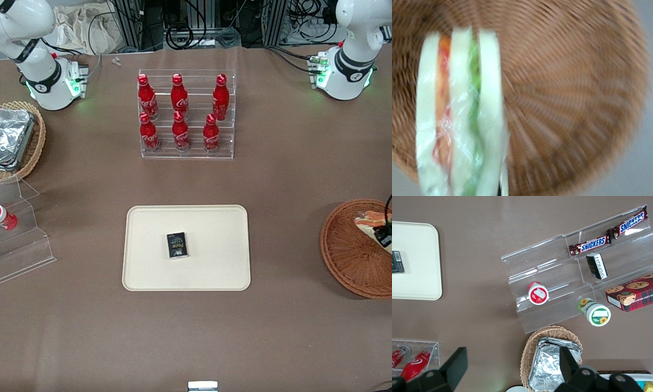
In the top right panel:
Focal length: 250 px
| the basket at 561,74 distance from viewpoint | 28.1 cm |
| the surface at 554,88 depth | 28.6 cm |
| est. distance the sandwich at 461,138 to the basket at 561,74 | 18.4 cm |
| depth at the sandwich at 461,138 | 11.7 cm |
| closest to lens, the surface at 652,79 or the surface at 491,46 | the surface at 491,46 |
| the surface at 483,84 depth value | 12.3 cm |
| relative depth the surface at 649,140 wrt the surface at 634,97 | 6.5 cm |
